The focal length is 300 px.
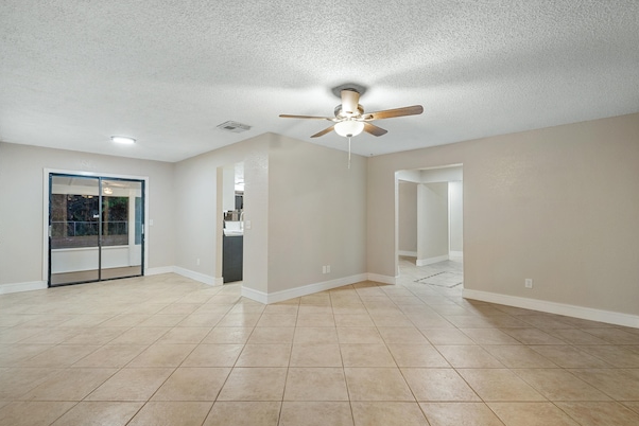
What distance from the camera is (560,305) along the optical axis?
12.7ft

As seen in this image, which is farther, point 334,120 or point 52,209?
point 52,209

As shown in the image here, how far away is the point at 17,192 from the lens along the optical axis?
16.6 feet

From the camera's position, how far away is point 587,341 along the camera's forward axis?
302 centimetres

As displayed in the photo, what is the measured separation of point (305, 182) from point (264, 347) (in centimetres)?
266

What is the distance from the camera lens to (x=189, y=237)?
6.24 meters

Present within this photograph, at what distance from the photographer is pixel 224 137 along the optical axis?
4.63 meters

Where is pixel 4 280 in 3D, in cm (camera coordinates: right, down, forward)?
(-515, 110, 487)

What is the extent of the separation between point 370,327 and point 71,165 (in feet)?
19.9

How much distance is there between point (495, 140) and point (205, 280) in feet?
18.0

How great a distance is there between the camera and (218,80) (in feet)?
8.83

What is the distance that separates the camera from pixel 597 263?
364cm

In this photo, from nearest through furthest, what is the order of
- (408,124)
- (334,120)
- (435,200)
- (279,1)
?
(279,1) < (334,120) < (408,124) < (435,200)

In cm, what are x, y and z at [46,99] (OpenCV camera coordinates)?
(-285, -119, 314)

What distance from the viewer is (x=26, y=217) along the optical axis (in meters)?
5.13

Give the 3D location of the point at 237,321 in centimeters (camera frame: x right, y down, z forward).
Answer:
(-99, 131, 360)

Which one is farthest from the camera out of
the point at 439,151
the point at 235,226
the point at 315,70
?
the point at 235,226

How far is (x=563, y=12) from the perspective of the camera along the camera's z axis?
1813 mm

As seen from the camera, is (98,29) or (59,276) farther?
(59,276)

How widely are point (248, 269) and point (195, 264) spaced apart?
1.99 m

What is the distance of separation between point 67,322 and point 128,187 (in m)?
3.53

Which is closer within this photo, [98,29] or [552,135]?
[98,29]

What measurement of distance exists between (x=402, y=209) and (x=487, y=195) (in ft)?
16.2
